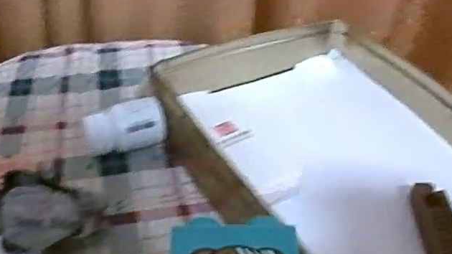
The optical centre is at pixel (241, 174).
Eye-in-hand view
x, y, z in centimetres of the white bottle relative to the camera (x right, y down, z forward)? -7.2, -4.1, 29.7
